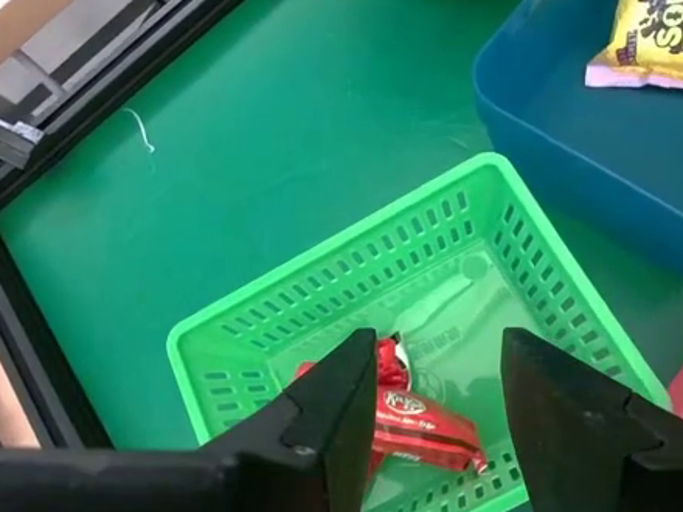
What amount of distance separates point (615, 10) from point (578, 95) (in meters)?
0.045

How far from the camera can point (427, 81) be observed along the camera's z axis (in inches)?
10.72

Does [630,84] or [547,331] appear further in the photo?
[630,84]

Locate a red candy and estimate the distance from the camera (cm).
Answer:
(410, 432), 18.9 cm

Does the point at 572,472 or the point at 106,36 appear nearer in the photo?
the point at 572,472

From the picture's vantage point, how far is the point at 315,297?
222 mm

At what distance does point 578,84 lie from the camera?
245 mm

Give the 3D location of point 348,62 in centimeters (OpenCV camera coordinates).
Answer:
(0.4, -11.1, 29.0)

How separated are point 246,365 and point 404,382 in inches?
2.93

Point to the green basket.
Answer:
[526, 261]

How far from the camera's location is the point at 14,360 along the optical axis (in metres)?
0.275

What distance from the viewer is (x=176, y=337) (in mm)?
203

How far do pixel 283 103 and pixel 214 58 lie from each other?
6.1 centimetres

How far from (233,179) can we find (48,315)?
0.132 m

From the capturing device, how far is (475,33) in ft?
0.894

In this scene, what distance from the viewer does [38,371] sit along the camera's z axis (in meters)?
0.267

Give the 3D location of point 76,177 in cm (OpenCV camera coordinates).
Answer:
(-16.2, -4.8, 32.0)

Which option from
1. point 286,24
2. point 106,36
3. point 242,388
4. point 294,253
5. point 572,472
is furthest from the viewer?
point 106,36

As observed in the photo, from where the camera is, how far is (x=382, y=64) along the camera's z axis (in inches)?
11.17
